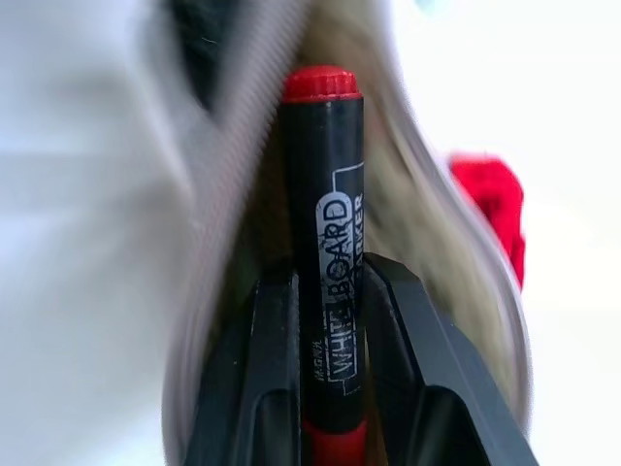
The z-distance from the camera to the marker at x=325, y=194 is 84mm.
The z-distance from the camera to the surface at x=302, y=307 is 94mm.
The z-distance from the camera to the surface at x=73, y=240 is 185mm.
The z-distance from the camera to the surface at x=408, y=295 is 74mm.
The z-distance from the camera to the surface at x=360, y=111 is 83mm.
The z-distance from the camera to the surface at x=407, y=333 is 65mm.
